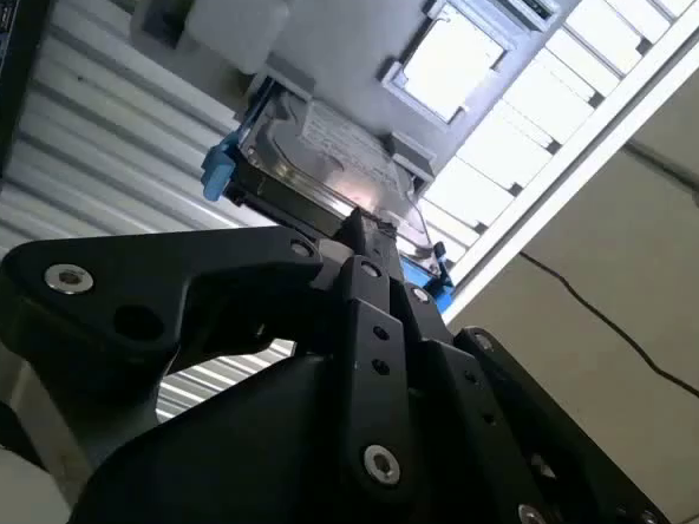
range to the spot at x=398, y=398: 0.081 m
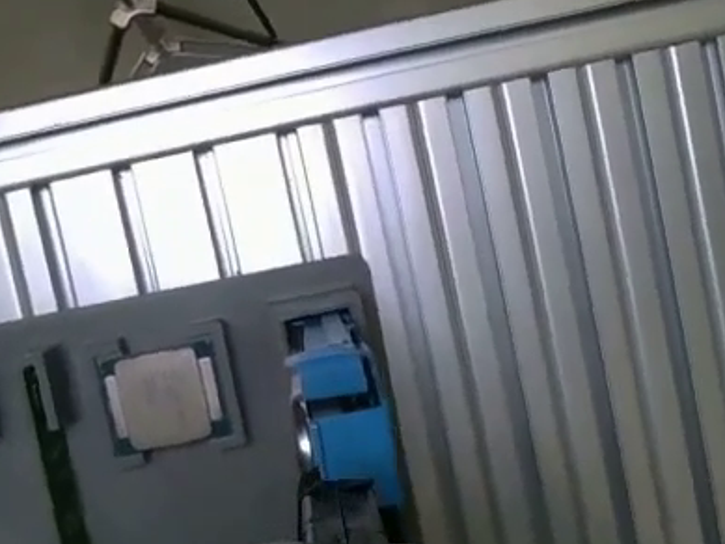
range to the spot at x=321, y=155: 0.347 m
